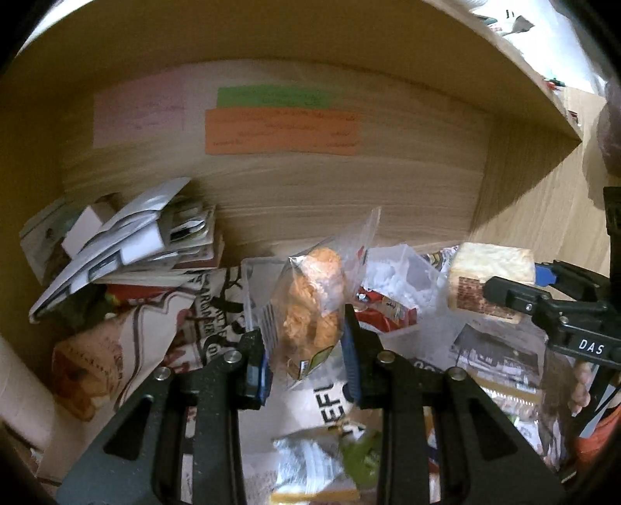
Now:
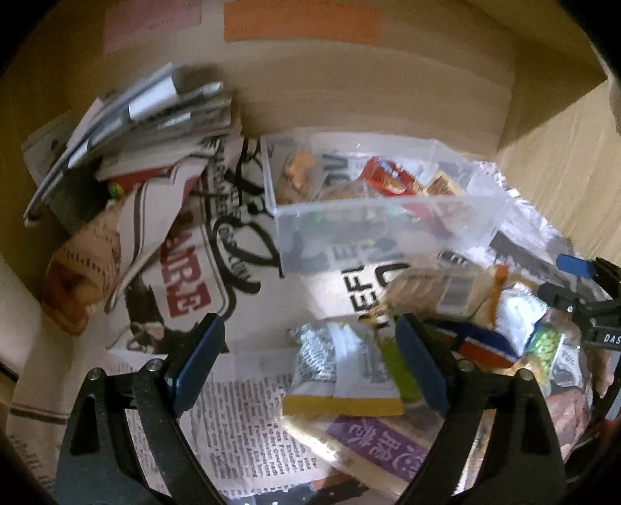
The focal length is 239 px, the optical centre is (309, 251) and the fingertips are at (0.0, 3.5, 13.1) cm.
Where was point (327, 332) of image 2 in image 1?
[300, 450]
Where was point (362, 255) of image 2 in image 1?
[331, 374]
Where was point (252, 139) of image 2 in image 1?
[233, 267]
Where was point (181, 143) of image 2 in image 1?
[169, 273]
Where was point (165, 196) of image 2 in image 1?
[160, 324]
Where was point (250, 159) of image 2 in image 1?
[232, 285]
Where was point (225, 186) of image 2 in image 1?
[211, 310]
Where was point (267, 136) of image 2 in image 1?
[247, 258]
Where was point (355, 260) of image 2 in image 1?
[326, 379]
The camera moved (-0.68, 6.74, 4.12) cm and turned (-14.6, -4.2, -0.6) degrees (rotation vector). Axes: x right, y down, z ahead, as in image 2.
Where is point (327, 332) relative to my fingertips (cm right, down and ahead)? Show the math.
In image 1: (300, 450)
Lens distortion: too large to triangulate
Estimated depth ~ 12.6 cm
Right of the camera ~ 1.0 cm
Down from the camera ~ 4.5 cm
Offset = (right, down, depth) - fingertips = (1.0, 4.5, 12.6) - (0.0, 3.5, 13.1) = (1.0, 1.0, -0.5) cm
Is that point where the fingertips would close? yes
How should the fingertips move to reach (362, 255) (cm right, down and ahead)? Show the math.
In image 1: (331, 374)
Lens distortion: too large to triangulate
Estimated depth ~ 20.1 cm
Right of the camera = (x - centre x) * depth / focal length = (362 - 309) * 20.1 / 239 = 4.5 cm
Down from the camera = (y - centre y) * depth / focal length = (255 - 251) * 20.1 / 239 = 0.3 cm
Offset = (right, down, depth) - fingertips = (4.5, 0.3, 20.1) - (0.0, 3.5, 13.1) = (4.5, -3.2, 7.0) cm
Is that point where the fingertips would close? no
